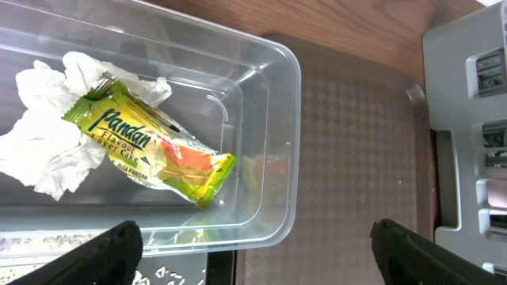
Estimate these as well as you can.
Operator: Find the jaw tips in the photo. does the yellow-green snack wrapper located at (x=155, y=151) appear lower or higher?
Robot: higher
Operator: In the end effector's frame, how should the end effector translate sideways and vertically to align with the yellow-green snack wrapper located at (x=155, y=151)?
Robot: 79 mm to the left / 25 mm down
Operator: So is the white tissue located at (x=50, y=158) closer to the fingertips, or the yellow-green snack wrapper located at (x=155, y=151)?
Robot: the yellow-green snack wrapper
